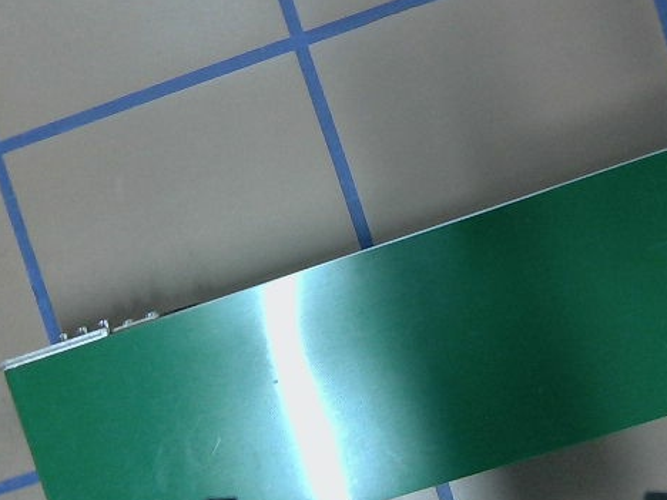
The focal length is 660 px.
I'd like the distance from the camera to the surface at x=245, y=124. Give it in inches.
=> 18.9 inches.
In terms of depth, which comes first from the camera: the surface at x=493, y=459 or the surface at x=341, y=117?
=> The surface at x=493, y=459.
i need the depth for the surface at x=288, y=140
Give it in inches.
=> 18.7 inches.
Please report the distance between the lens and the surface at x=14, y=472. Give it in inches.
=> 20.2 inches.
What is the depth value of the surface at x=195, y=385? Give it in inches.
=> 16.3 inches.
In this picture, how far from the camera is the surface at x=285, y=436? Give it in inches.
=> 16.0 inches.
So how far is the surface at x=285, y=436 from the surface at x=245, y=124? Give it in inches.
=> 8.6 inches.
